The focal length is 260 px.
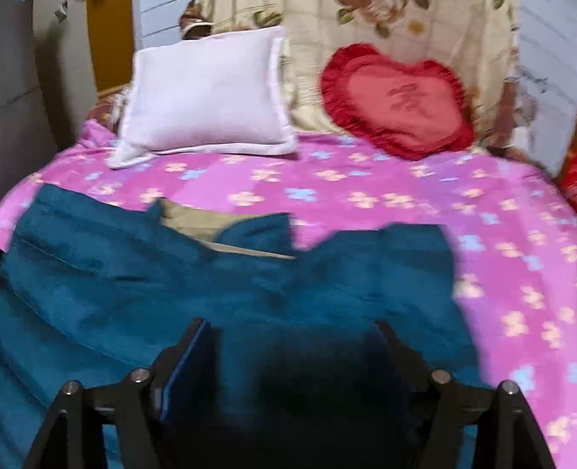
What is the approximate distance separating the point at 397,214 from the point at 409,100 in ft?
1.360

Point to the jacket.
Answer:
[129,269]

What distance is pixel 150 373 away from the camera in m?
0.068

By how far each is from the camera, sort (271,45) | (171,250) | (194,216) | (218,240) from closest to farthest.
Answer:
(171,250) < (218,240) < (194,216) < (271,45)

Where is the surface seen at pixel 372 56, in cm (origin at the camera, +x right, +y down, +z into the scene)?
(22.9, -50.0, 57.6)

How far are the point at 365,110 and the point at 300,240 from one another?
470 mm

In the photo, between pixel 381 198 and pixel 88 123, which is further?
pixel 88 123

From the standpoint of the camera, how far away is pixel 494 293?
24.0cm

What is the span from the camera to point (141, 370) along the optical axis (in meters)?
0.068

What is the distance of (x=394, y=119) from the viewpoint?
568mm

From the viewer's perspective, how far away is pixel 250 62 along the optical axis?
19.99 inches

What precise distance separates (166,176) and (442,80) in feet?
2.479

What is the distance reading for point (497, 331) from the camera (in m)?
0.202

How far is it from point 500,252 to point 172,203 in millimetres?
472

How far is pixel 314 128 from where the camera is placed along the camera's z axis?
25.45 inches

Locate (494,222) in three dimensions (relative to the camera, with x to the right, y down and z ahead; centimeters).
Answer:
(35.2, -2.7, 34.5)

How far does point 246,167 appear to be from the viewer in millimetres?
441
